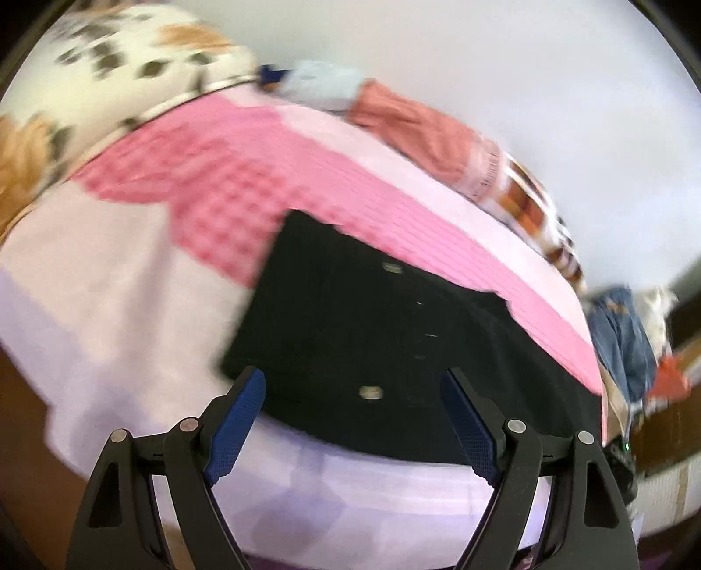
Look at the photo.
how far away is the pink-and-lilac bedspread seen at (228, 184) from the camera in this shot
Tell me briefly.
About 0.257 m from the camera.
Find which of the orange checked cloth seen at (534, 206) and the surface at (359, 208) lies farther from the camera. Tell me briefly.
Farther: the orange checked cloth seen at (534, 206)
Between the black pants seen at (363, 333) and the salmon-red garment seen at (416, 127), which is nearer the lens? Tell me briefly.
The nearer one is the black pants.
What depth would a depth sensor at the camera report for the surface at (274, 188)? Tell me briefly.
It's about 0.283 m away.
Between the orange checked cloth seen at (534, 206) and the pink-and-lilac bedspread seen at (228, 184), what's the distance? Tell me briefly.
roughly 0.647 m
The surface at (355, 222) closer than 0.1 m to the lens? Write 1 for yes and 0 for no.
0
